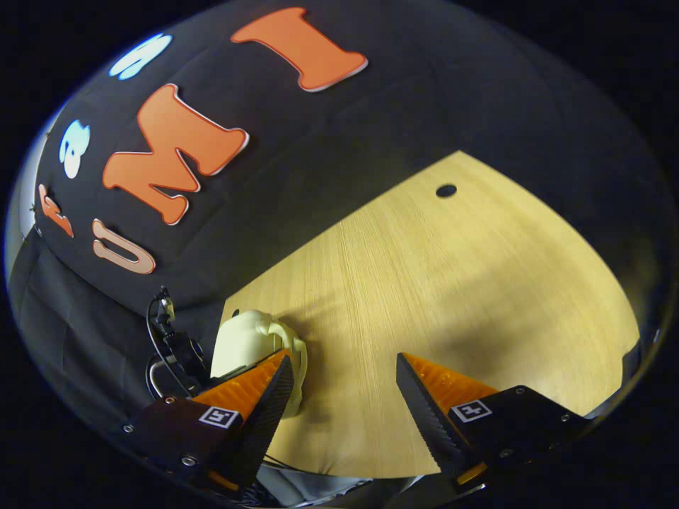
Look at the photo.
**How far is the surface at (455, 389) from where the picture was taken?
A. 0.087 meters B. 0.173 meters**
A.

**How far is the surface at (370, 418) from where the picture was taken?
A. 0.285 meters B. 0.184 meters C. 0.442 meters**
A.

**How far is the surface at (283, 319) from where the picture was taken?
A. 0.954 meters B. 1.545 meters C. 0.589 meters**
C.

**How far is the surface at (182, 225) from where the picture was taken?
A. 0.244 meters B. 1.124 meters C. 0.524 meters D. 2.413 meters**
C.

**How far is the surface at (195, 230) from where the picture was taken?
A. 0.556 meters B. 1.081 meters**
A.

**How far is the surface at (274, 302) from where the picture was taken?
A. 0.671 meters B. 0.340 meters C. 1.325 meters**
A.

